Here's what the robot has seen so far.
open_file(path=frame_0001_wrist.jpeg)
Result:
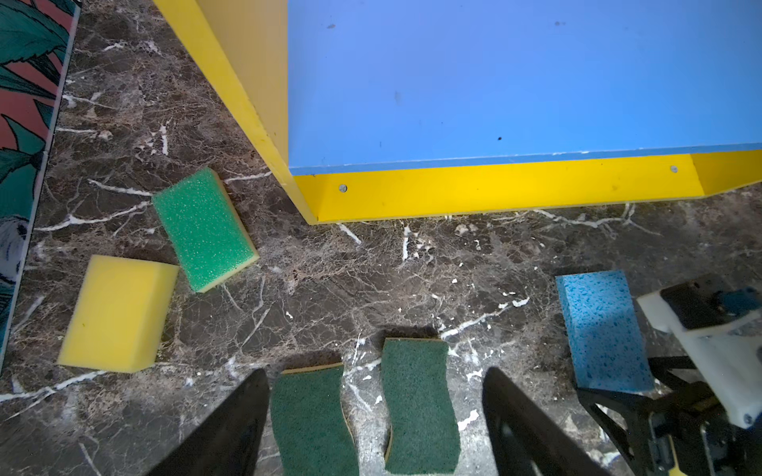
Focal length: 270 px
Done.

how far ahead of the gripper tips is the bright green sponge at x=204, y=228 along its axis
about 20.3 centimeters
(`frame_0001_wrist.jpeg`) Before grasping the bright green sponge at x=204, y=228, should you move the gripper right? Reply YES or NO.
NO
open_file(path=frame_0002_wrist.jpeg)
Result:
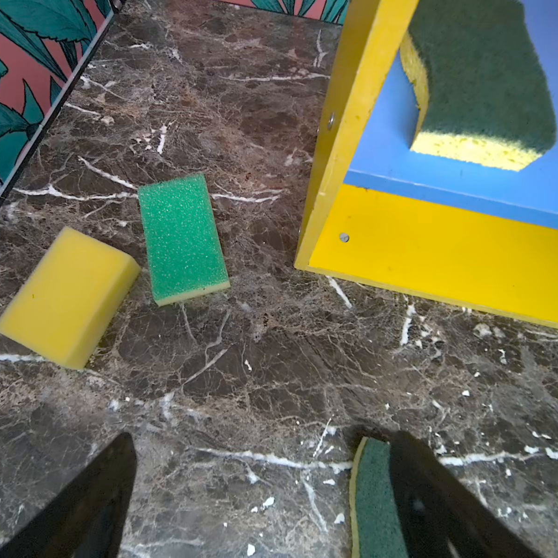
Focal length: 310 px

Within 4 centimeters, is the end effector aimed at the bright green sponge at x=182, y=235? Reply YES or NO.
NO
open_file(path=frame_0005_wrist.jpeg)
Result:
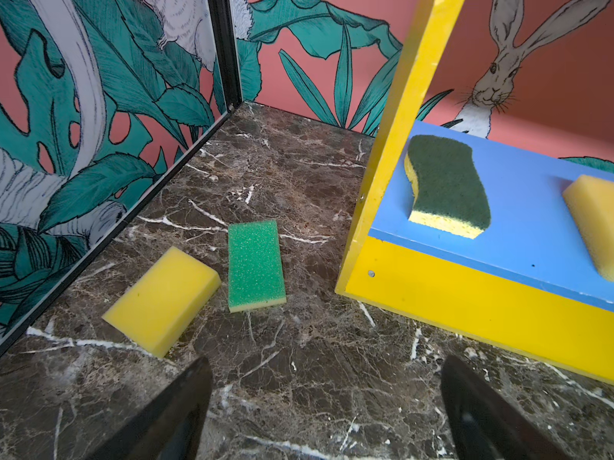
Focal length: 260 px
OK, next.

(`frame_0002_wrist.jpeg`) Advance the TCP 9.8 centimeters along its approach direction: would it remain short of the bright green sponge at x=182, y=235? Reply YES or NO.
YES
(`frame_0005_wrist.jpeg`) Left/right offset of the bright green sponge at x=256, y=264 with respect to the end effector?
left: 8.6 centimeters
